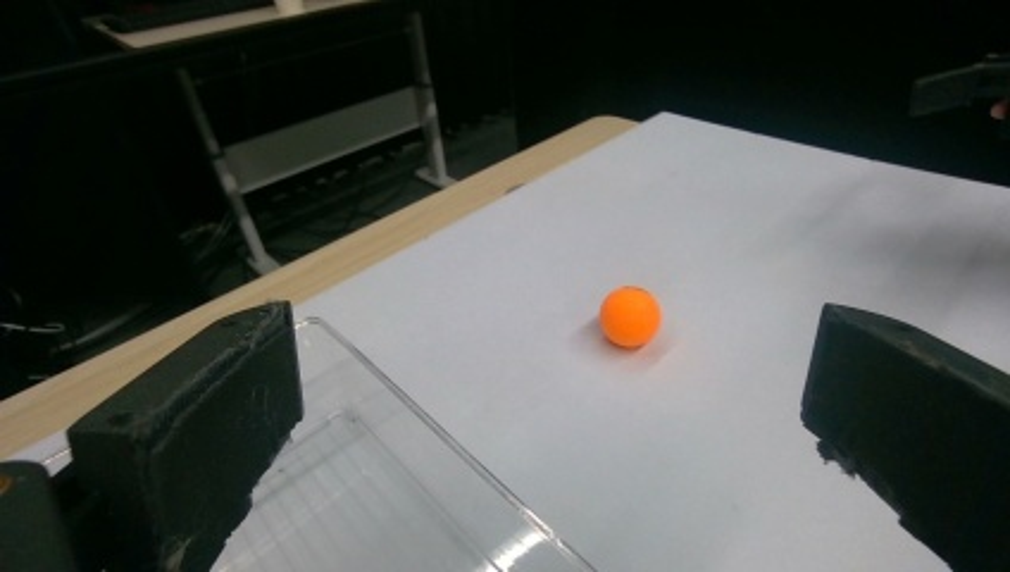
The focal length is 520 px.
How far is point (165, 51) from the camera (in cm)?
91.9
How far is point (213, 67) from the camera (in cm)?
161.4
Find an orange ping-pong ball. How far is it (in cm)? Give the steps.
Position in the image: (630, 308)
Edges: (601, 316), (661, 316)
Apparent size = 661 - 601 = 60 px
Actual size ≈ 3.8 cm
Depth = focal length · actual size / apparent size = 520 · 3.8 / 60 = 32.9 cm
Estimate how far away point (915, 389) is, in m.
0.068
